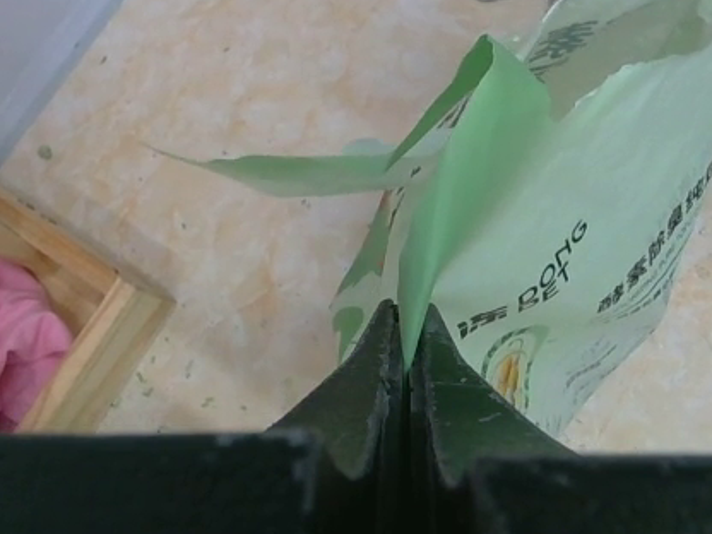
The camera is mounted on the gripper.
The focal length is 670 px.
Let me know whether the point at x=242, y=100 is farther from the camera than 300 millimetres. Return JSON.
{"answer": true}

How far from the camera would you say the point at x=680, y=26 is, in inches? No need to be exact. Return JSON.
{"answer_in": 8}

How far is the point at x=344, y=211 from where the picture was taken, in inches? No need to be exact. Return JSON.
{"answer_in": 18}

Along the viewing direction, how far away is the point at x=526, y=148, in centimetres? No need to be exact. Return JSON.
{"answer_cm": 17}

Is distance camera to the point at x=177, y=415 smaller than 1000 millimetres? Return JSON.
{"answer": true}

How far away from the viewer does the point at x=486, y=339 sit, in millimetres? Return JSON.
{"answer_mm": 186}

